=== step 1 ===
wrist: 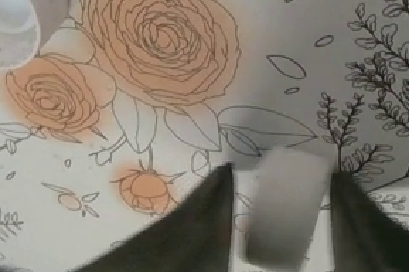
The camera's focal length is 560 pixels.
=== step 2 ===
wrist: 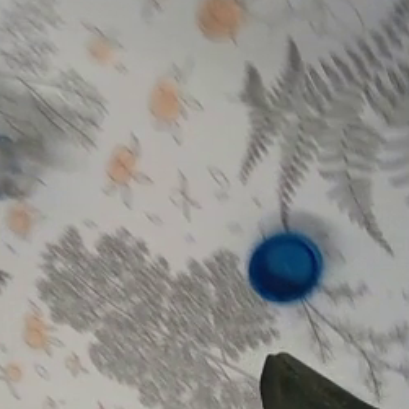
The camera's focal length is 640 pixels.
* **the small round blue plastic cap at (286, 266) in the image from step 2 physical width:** 3.1 cm
